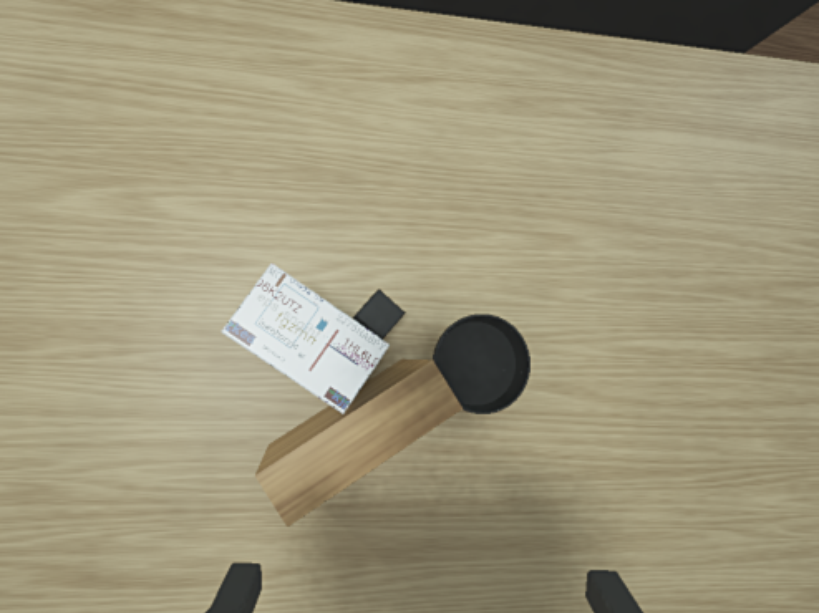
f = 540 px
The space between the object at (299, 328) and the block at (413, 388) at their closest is 0.6 cm.
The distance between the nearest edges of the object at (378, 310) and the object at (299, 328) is 1.2 cm.
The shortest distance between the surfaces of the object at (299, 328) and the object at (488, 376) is 5.3 cm.
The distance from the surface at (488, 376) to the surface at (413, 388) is 13.0 cm.
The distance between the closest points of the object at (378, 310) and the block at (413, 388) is 2.2 cm.
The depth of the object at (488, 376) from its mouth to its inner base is 1.8 cm.
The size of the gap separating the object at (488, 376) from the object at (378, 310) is 3.3 cm.
